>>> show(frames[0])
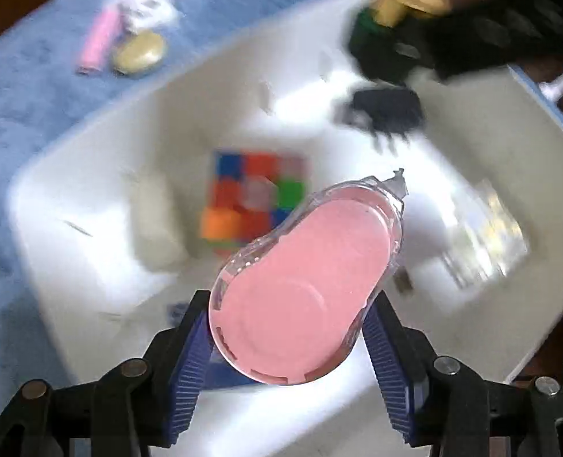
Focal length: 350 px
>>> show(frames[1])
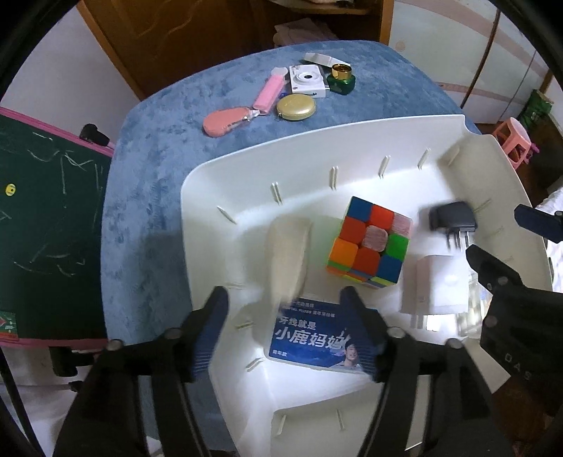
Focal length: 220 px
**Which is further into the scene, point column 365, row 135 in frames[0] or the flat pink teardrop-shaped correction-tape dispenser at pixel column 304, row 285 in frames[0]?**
point column 365, row 135 in frames[0]

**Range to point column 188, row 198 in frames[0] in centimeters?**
approx. 24.3 cm

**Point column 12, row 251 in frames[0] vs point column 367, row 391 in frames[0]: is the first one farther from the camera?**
yes

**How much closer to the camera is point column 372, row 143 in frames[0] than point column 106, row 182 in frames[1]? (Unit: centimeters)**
14.2 cm

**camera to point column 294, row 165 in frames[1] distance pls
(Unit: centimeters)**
approx. 17.1 cm

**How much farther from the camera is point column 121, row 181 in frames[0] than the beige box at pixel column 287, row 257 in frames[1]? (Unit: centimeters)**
5.4 cm

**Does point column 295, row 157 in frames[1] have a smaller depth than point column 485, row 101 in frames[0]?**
yes

